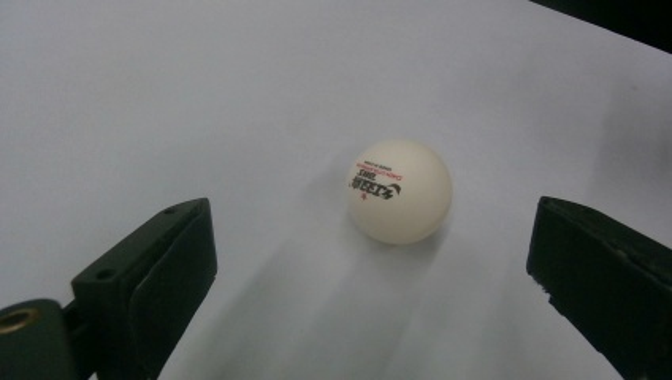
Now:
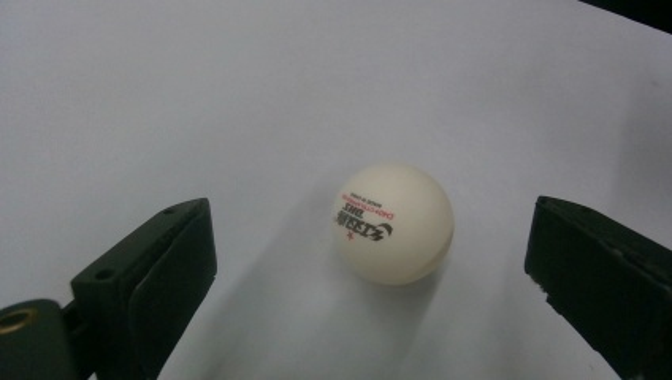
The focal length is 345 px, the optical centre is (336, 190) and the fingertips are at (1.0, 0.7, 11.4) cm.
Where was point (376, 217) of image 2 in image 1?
[387, 178]
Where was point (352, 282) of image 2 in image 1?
[363, 246]
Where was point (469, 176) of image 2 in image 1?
[466, 162]
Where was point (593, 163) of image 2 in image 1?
[577, 156]
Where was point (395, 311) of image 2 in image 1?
[401, 270]
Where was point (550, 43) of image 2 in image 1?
[539, 49]
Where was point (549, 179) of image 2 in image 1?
[537, 167]
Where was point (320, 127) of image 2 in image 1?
[330, 116]
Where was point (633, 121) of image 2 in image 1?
[613, 120]
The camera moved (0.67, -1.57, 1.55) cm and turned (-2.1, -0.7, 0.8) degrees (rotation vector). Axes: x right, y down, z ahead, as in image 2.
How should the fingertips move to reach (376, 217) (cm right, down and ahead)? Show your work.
In image 1: (387, 178)
Lens distortion: small
With the camera's turn undone = (387, 178) rotated by (2.1, 0.7, -0.8) degrees = (391, 165)
Parallax in y = 165 - 217 = -52 px
Pixels from centre = 165 - 190 = -25 px
Depth = (focal length × move down - pixels from centre × move ahead) / parallax = (345 × (-1.57) - (-25) × 1.55) / (-52) = (-541.65 - (-38.75)) / (-52) = -502.9 / (-52) = 9.7 cm
Right of the camera = (x - centre x) × depth / focal length = (376 - 336) × 9.7 / 345 = 1.1 cm
Down from the camera = (y - centre y) × depth / focal length = (217 - 190) × 9.7 / 345 = 0.8 cm
Offset = (right, down, depth) - fingertips = (1.1, 0.8, 9.7) - (1.0, 0.7, 11.4) = (0.1, 0.1, -1.7) cm
Between the fingers? yes
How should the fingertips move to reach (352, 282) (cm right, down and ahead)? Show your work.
In image 1: (363, 246)
Lens distortion: small
With the camera's turn undone = (363, 246) rotated by (2.1, 0.7, -0.8) degrees = (368, 233)
Parallax in y = 233 - 282 = -49 px
Pixels from centre = 233 - 190 = 43 px
Depth = (focal length × move down - pixels from centre × move ahead) / parallax = (345 × (-1.57) - 43 × 1.55) / (-49) = (-541.65 - 66.65) / (-49) = -608.3 / (-49) = 12.4 cm
Right of the camera = (x - centre x) × depth / focal length = (352 - 336) × 12.4 / 345 = 0.6 cm
Down from the camera = (y - centre y) × depth / focal length = (282 - 190) × 12.4 / 345 = 3.3 cm
Offset = (right, down, depth) - fingertips = (0.6, 3.3, 12.4) - (1.0, 0.7, 11.4) = (-0.4, 2.6, 1.0) cm
Between the fingers? no
